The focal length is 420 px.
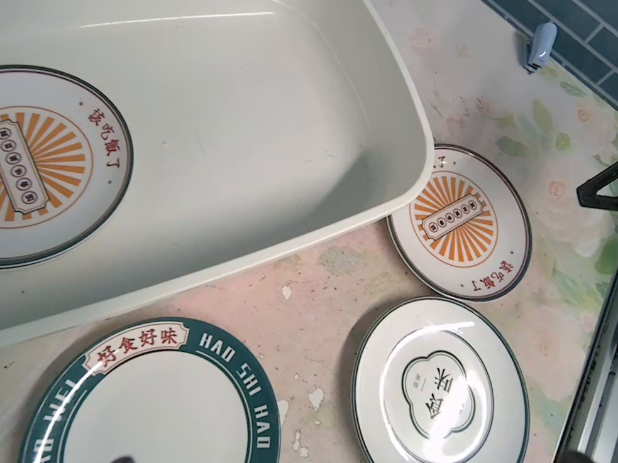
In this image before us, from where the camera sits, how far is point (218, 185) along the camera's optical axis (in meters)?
0.43

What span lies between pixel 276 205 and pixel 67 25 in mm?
268

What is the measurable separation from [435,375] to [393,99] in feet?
0.86

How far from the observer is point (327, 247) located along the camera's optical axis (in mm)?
435

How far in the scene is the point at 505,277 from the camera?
462mm

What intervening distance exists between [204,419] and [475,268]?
30.7cm

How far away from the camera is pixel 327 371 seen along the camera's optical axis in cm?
39.1

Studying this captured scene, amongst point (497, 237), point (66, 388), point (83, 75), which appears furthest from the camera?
point (497, 237)

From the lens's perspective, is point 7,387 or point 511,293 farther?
point 511,293

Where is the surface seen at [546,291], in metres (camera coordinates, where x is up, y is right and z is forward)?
(-0.066, 0.279, 0.472)

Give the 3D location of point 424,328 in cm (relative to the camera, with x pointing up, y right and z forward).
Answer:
(-9.3, 11.7, 41.9)

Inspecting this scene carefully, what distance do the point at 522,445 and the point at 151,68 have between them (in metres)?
0.51

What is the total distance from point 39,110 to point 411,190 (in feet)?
1.12

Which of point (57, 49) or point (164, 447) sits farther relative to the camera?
point (57, 49)

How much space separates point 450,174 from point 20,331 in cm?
42.9

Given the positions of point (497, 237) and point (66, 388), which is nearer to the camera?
point (66, 388)

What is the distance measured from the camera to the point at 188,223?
409mm

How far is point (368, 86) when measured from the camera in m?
0.46

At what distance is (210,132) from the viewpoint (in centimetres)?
44.6

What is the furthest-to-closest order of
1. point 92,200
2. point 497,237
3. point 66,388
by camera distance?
point 497,237 > point 92,200 > point 66,388

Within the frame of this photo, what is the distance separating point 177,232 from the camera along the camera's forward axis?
40.4 centimetres

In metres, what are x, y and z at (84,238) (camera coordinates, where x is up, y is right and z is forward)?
(-0.005, -0.181, 0.365)

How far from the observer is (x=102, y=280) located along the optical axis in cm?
37.7
